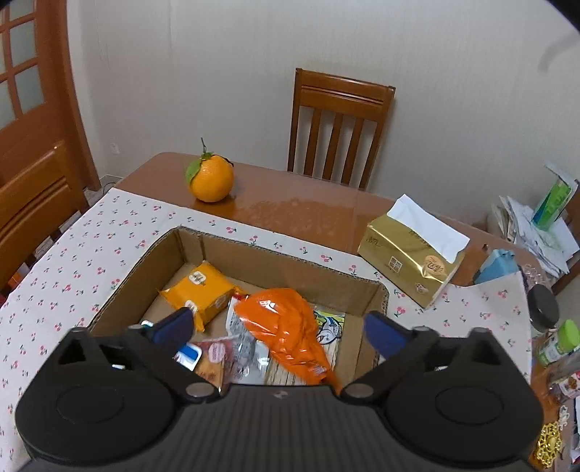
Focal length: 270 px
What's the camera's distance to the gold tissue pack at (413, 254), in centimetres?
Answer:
about 31.1 cm
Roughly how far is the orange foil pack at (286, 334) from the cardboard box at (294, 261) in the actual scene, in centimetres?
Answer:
about 7.6 cm
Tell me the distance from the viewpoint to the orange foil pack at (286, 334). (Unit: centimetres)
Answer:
about 24.3 cm
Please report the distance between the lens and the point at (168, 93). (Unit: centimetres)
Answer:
about 113.6 cm
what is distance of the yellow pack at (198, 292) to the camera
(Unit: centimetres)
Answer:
about 27.3 cm
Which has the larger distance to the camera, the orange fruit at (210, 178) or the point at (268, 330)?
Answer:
the orange fruit at (210, 178)
